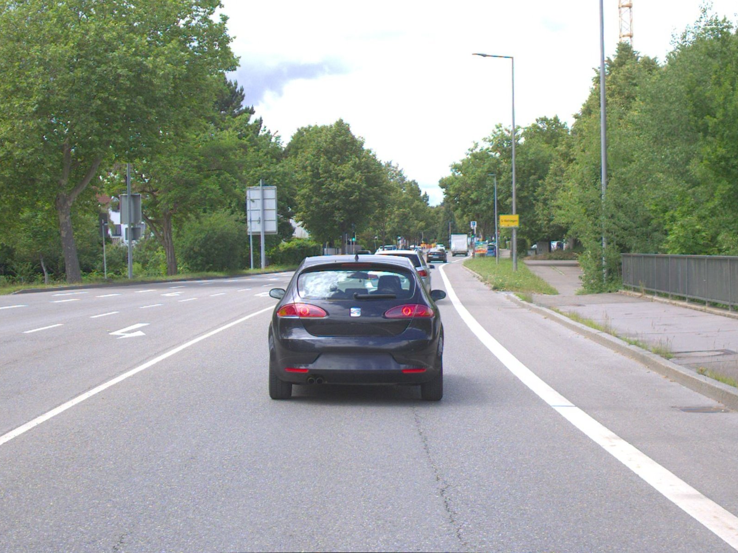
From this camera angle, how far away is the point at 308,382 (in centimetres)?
1468

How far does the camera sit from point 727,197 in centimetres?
3907

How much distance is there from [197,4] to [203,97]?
571cm

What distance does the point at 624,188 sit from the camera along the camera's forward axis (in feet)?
148

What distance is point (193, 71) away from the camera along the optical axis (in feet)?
210

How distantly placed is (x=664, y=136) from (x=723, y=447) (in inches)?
1187

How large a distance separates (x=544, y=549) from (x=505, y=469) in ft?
9.30

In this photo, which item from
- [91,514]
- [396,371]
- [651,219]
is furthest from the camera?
[651,219]

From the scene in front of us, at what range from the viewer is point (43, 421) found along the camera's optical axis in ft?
44.4

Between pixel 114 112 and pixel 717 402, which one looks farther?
pixel 114 112

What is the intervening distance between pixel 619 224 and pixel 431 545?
35.5m

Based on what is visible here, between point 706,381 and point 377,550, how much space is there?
9.85 metres

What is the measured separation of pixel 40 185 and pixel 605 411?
54.0 metres

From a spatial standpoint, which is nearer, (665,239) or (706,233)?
(706,233)

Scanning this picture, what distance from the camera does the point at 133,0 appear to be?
65.8 meters

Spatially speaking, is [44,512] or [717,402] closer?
[44,512]

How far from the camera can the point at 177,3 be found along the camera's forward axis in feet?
217

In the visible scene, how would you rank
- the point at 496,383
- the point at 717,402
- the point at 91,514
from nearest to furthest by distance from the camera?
the point at 91,514 → the point at 717,402 → the point at 496,383

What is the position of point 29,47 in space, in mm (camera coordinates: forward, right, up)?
(62442, -13459, 9018)

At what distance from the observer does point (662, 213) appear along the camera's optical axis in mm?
42728

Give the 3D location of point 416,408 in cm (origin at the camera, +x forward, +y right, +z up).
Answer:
(1497, 45, -125)

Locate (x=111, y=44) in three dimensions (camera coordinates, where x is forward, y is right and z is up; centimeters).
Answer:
(6314, -1032, 923)

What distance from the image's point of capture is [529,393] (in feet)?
54.8
